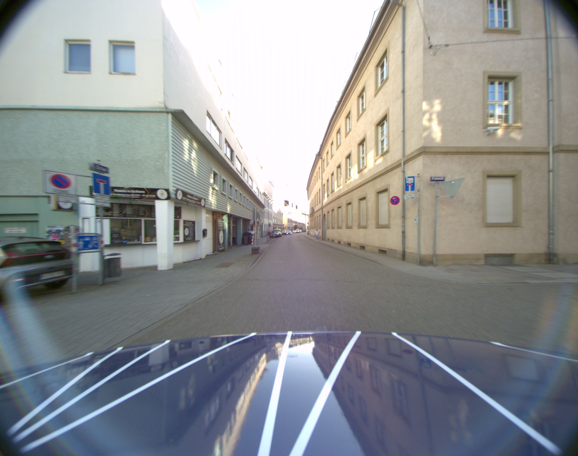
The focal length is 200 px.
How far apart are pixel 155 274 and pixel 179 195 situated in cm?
329

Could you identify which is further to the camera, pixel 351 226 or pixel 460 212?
pixel 351 226

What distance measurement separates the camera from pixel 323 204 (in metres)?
29.9

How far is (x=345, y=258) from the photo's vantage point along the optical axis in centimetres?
1237

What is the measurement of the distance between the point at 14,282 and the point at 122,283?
8.18ft

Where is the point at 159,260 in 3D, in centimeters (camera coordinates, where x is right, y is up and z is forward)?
(-515, -120, 803)

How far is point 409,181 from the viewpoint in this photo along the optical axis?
334 inches

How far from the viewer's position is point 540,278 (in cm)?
695

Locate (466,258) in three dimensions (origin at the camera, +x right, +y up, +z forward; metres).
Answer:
(7.43, -1.20, 8.54)

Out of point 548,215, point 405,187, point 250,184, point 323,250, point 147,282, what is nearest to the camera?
point 147,282

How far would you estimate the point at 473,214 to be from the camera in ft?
28.1

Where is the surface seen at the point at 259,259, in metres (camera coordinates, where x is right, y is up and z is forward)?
(-1.83, -1.70, 11.98)

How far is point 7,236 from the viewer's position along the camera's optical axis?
8033 millimetres

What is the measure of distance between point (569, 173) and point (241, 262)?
14.9m

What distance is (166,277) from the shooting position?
7.51 m

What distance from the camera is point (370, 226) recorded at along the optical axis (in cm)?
1357

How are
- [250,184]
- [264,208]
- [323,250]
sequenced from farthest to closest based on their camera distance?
[264,208]
[250,184]
[323,250]

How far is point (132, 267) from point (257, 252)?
6.27 m

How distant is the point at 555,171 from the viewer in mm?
8488

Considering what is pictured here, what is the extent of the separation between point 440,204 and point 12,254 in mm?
13304

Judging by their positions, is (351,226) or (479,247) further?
(351,226)

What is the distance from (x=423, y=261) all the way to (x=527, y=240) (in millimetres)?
4660

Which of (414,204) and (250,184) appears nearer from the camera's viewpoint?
(414,204)
